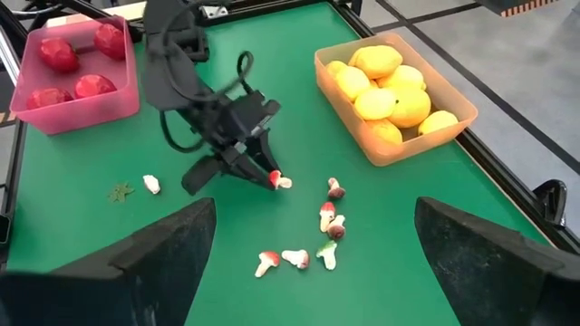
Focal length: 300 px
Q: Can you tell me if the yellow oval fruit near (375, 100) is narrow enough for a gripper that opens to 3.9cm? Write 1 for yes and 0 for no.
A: 0
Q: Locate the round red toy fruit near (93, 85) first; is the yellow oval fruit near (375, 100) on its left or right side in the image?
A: right
